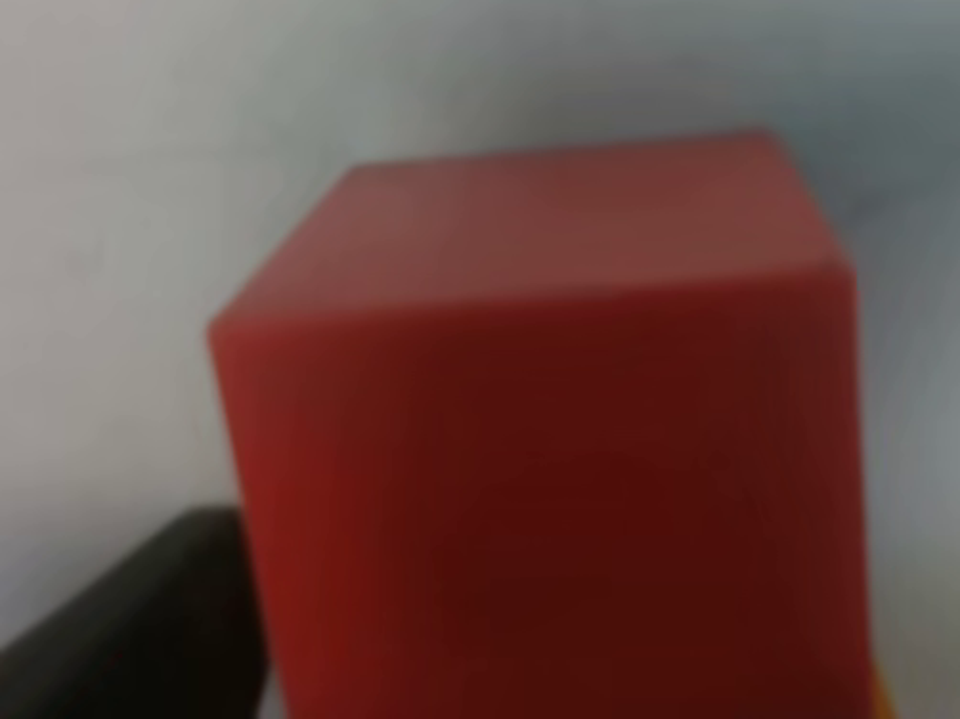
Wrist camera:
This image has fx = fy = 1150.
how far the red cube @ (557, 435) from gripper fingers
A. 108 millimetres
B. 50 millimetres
B
